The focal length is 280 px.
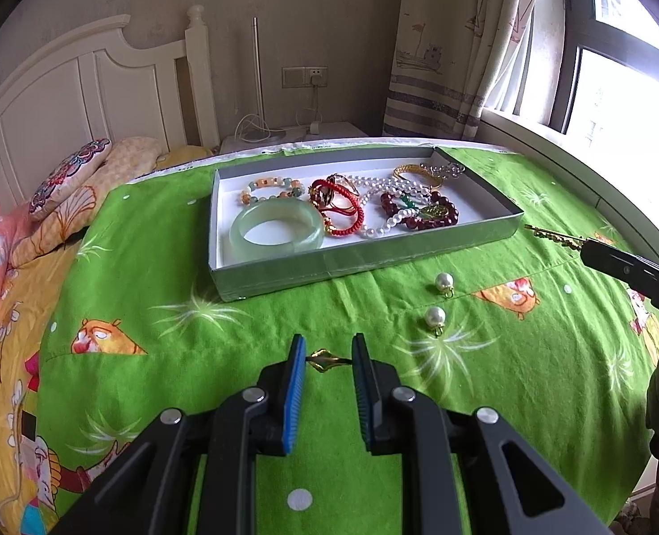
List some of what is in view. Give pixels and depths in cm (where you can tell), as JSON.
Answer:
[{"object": "gold ring", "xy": [328, 364]}, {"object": "tray", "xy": [366, 261], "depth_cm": 19.6}]

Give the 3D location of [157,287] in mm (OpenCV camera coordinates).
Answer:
(-139, 15, 191)

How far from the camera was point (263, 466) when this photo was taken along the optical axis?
0.359ft

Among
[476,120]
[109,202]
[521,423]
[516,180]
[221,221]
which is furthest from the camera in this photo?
[476,120]

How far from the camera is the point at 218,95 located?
812 millimetres

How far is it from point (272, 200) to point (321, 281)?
0.302 ft

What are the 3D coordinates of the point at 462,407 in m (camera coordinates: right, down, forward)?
(0.077, 0.080, 0.131)

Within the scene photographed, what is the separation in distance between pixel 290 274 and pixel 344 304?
0.041 m

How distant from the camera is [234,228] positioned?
21.0 centimetres

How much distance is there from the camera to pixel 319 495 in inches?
3.91

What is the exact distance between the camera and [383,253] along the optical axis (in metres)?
0.195

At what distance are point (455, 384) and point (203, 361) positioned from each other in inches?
6.03

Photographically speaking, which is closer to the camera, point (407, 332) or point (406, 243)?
point (407, 332)

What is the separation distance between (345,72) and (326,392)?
1.124 m

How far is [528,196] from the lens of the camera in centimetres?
32.8

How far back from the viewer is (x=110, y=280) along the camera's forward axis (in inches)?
7.59

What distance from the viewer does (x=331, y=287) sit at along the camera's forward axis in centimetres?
19.5

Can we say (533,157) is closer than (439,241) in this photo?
No
